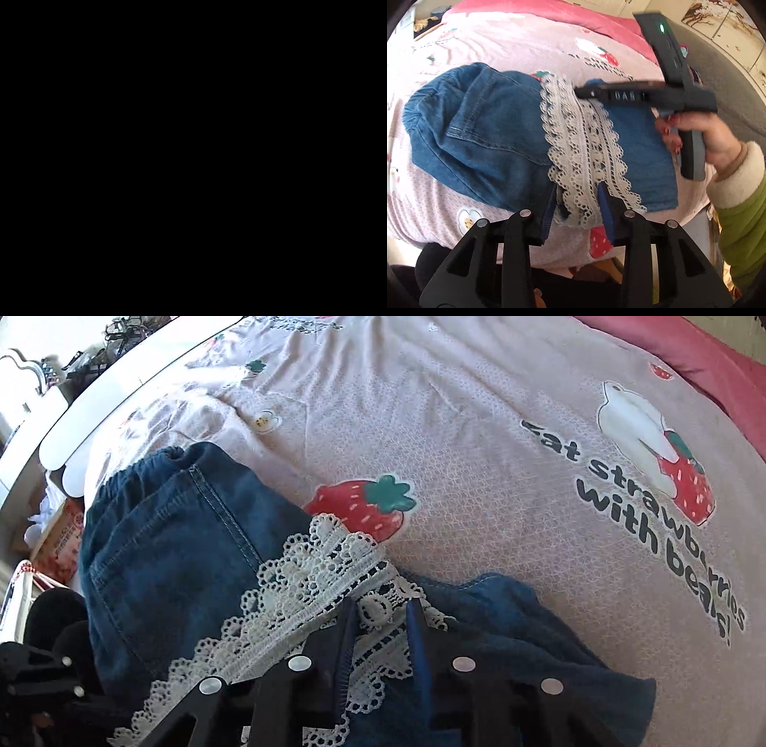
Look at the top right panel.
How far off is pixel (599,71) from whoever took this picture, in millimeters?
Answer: Roughly 290 millimeters.
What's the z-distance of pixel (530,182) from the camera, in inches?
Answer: Maybe 4.3 inches.
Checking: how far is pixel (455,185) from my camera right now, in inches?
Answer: 3.5 inches.
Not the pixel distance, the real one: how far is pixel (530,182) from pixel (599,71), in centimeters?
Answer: 28.7 centimeters or so.
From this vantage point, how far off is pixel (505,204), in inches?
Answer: The camera is 3.6 inches from pixel (505,204).
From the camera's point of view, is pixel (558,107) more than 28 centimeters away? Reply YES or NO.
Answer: NO.
